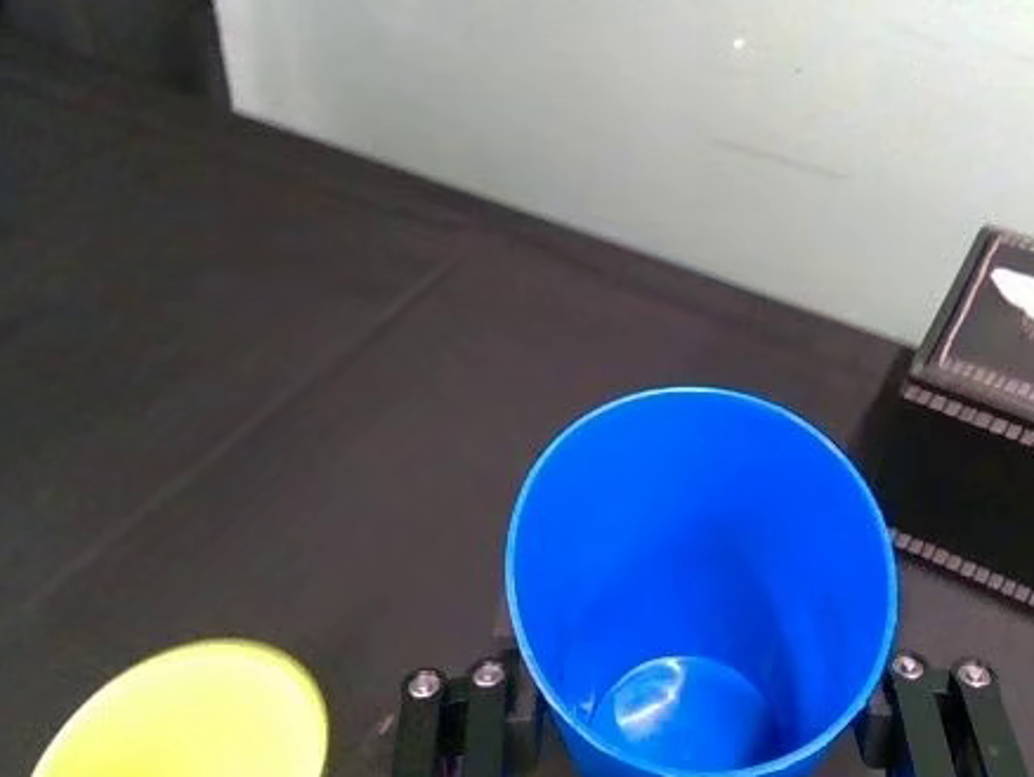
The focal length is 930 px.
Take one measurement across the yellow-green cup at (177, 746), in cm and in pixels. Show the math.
Actual size ≈ 6.3 cm
Edge pixels: (48, 746), (329, 746)
Size in the image = 329 - 48 = 281 px
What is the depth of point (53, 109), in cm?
65.6
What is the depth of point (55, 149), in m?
0.61
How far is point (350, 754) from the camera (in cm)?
30.1
